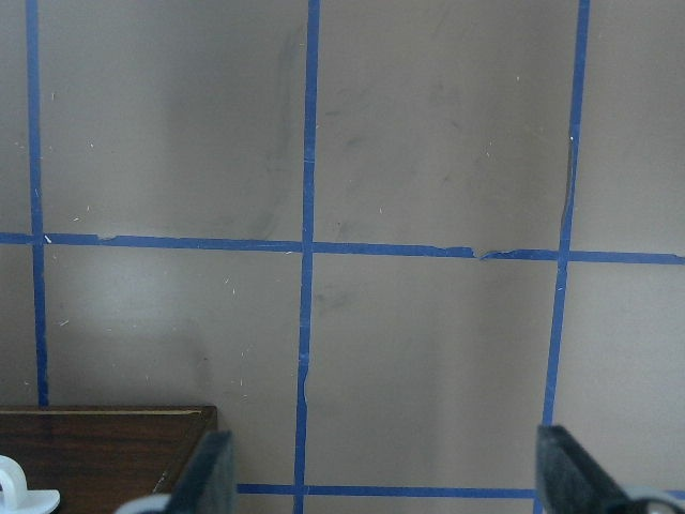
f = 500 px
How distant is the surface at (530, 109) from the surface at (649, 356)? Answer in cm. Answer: 26.2 centimetres
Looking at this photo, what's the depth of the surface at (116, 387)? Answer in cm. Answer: It's about 46.7 centimetres away.
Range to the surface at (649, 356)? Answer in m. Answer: Its depth is about 0.477 metres.
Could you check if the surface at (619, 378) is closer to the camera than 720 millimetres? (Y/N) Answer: Y
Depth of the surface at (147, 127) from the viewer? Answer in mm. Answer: About 437 millimetres from the camera.
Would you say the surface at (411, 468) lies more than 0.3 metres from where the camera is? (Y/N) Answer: Y
